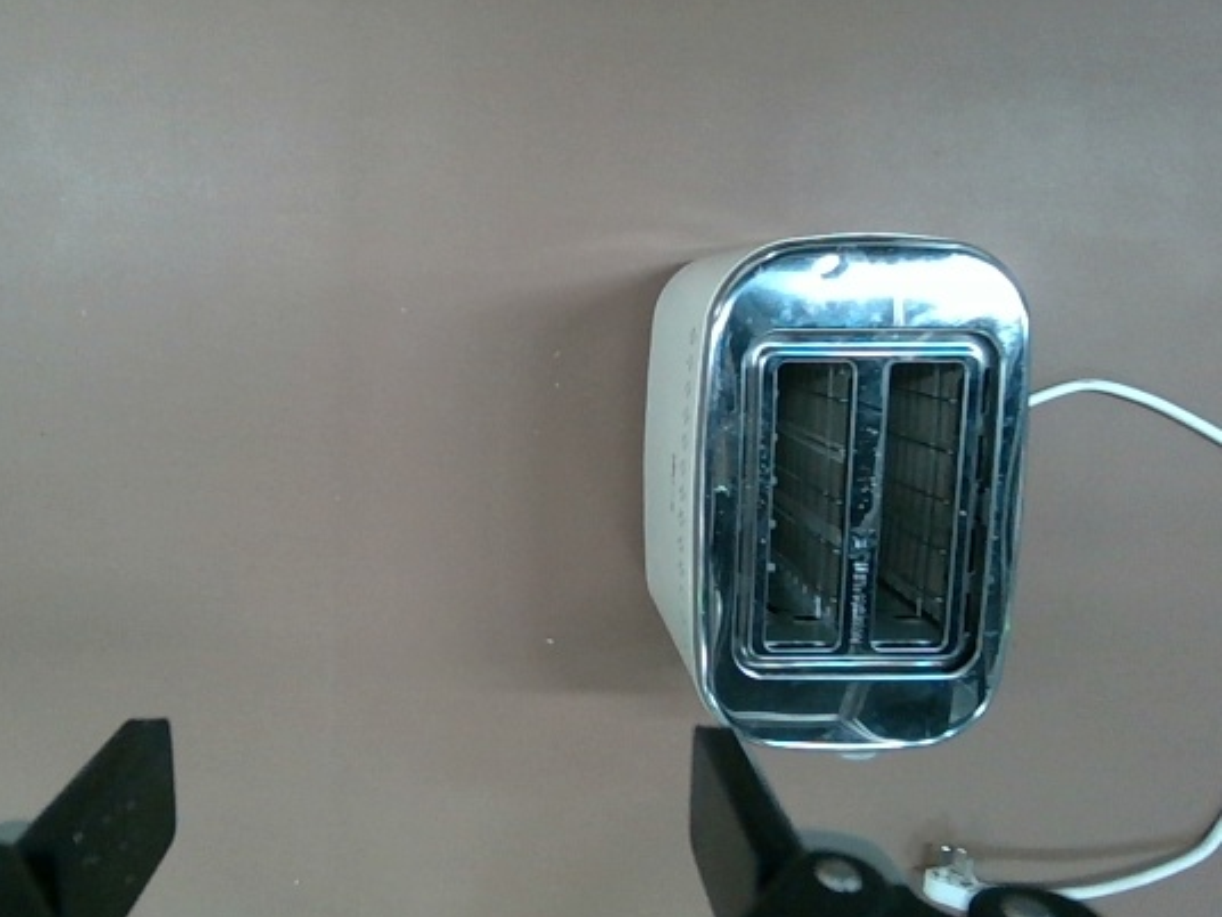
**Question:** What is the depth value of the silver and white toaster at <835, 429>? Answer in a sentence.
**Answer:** The camera is 42.6 cm from the silver and white toaster at <835, 429>.

